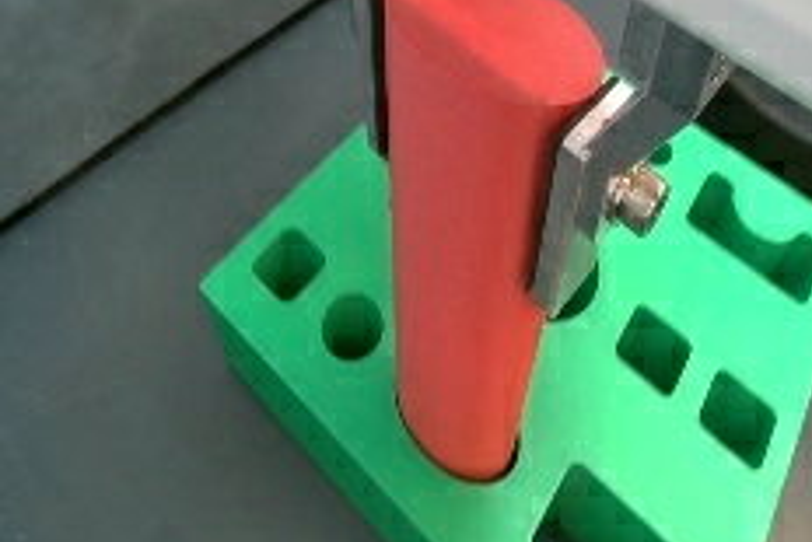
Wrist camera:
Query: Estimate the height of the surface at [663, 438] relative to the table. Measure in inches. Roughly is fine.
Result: 2 inches
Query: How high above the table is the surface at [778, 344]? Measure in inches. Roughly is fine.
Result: 2 inches
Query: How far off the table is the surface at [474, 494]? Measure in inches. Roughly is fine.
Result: 2 inches
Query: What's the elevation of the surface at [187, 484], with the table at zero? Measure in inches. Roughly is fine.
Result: 0 inches
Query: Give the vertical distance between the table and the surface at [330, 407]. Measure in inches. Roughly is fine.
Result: 2 inches
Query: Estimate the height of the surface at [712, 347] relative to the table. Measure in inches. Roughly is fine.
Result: 2 inches
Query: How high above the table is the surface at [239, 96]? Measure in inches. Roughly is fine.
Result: 0 inches
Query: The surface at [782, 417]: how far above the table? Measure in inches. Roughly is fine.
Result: 2 inches
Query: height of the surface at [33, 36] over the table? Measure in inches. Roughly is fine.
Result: 2 inches
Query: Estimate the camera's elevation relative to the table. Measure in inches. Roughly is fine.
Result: 10 inches
